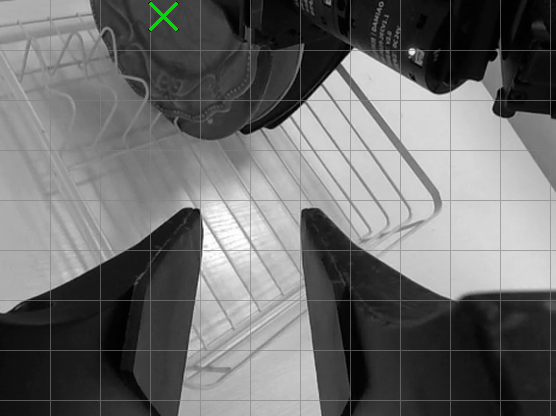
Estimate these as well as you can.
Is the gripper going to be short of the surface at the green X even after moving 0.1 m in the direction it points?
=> Yes
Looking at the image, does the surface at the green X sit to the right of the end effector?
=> No
